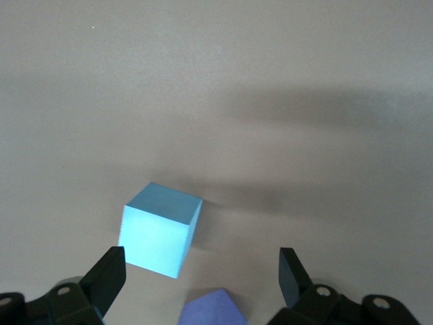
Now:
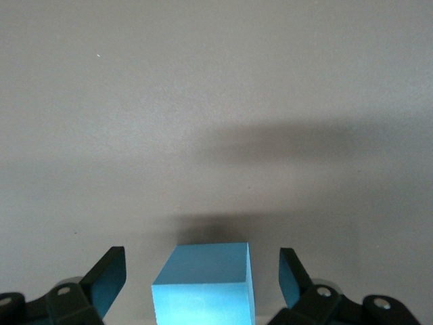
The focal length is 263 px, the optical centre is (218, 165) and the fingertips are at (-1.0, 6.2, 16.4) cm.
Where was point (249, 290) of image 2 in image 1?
[190, 231]
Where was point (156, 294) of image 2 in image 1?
[126, 213]
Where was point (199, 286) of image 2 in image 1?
[157, 217]
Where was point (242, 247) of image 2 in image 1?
[196, 201]
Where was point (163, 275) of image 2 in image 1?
[135, 200]
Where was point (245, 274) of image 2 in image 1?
[190, 220]
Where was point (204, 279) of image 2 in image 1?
[162, 213]
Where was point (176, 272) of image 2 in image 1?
[144, 201]
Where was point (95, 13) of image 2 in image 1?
out of view
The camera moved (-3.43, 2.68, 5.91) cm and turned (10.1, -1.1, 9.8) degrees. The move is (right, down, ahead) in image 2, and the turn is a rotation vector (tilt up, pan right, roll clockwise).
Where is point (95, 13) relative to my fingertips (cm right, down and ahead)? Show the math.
In image 1: out of view, so can't triangulate
Depth by eye ≈ 20.4 cm
Right of the camera ≈ -9.7 cm
Down from the camera ≈ -11.9 cm
From the fingertips = (right, down, depth) - fingertips = (-9.7, -11.9, 20.4) - (-1.0, 6.2, 16.4) = (-8.7, -18.1, 4.0) cm
Between the fingers? no
